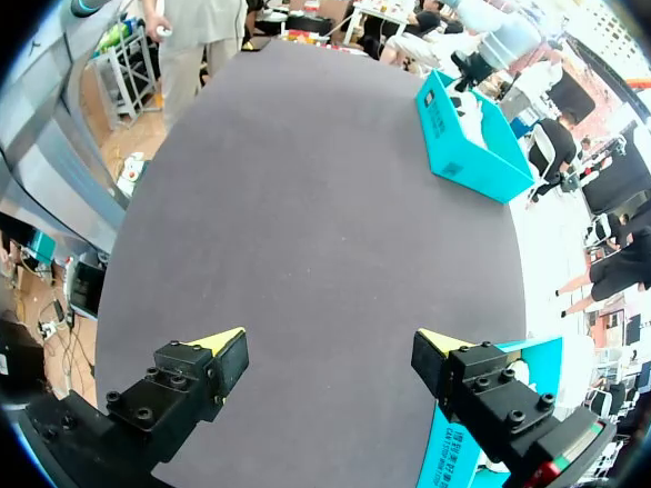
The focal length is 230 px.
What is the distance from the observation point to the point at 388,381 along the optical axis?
0.334 meters

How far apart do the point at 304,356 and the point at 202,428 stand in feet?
0.721

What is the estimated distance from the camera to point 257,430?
0.266 metres

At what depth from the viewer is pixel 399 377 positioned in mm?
340

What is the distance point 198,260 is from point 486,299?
0.587 meters

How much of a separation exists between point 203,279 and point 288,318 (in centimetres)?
14.9

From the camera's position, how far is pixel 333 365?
1.082ft

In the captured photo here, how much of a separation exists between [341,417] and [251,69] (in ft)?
2.918

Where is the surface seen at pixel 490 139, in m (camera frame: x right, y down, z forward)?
(0.588, -0.379, 0.624)

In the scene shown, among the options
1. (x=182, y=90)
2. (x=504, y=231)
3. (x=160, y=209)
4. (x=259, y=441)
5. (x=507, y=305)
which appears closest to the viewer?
(x=259, y=441)

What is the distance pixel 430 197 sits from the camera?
489 mm

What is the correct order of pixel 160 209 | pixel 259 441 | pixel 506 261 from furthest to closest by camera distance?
pixel 506 261, pixel 160 209, pixel 259 441

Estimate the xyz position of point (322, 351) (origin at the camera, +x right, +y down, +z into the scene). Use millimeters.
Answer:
(-5, 166, 334)

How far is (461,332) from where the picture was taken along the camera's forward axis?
0.390m

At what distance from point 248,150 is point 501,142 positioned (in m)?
0.777

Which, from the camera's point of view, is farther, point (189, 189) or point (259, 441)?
point (189, 189)

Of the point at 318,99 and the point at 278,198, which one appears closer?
the point at 278,198

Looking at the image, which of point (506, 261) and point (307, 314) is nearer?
point (307, 314)

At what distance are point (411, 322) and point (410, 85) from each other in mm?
822

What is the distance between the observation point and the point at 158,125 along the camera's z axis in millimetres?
1278

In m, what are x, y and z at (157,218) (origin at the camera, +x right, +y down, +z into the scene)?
(-0.310, -0.048, 0.348)

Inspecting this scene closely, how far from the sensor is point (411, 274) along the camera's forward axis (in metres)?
0.411

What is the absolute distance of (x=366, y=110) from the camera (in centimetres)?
55.8
